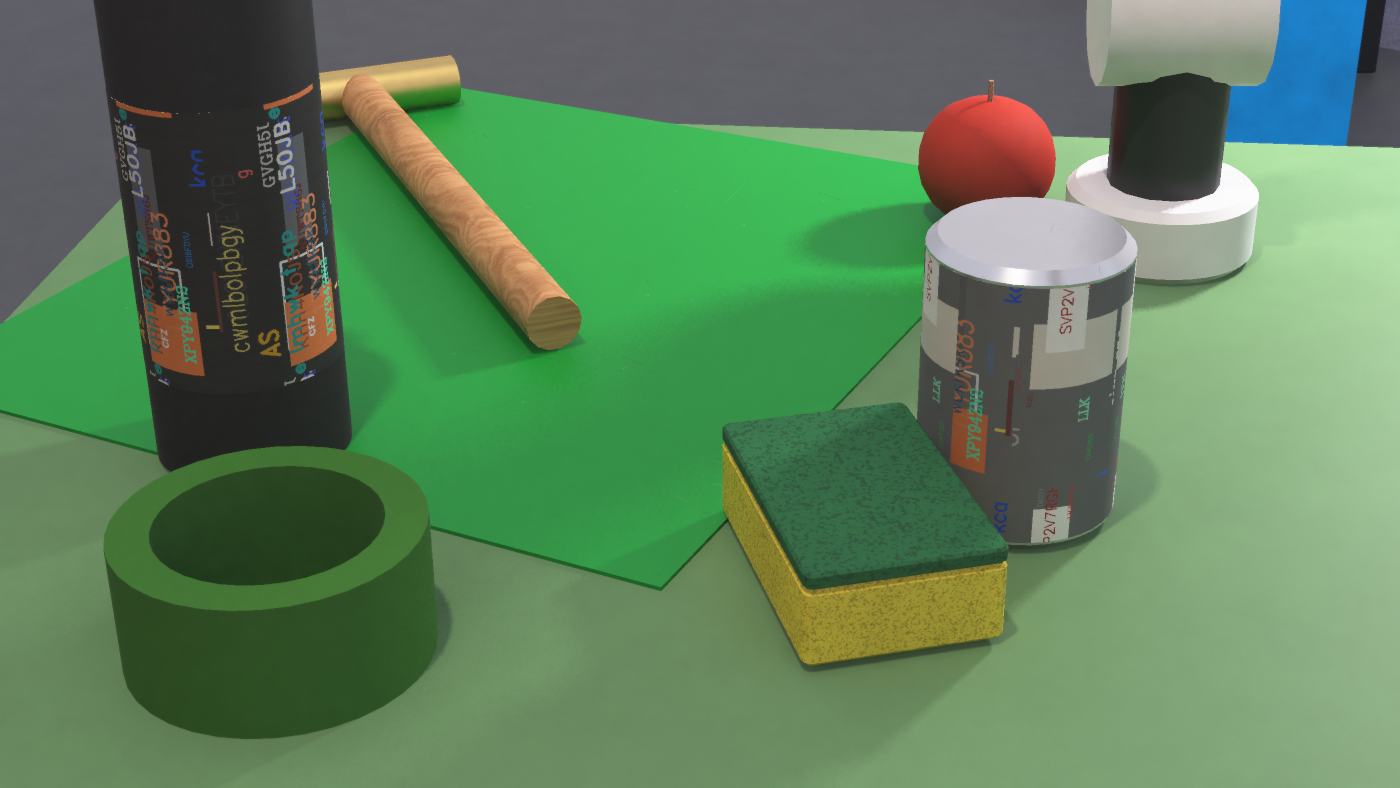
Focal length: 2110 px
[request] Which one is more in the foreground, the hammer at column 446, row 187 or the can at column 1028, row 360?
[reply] can
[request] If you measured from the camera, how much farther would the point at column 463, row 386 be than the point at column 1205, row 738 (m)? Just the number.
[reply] 0.215
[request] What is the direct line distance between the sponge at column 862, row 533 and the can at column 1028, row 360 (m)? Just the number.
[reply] 0.086
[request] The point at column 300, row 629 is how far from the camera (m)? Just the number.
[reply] 0.651
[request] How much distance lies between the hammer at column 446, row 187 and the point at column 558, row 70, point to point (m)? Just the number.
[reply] 2.416
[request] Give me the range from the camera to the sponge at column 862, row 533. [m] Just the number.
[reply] 0.702
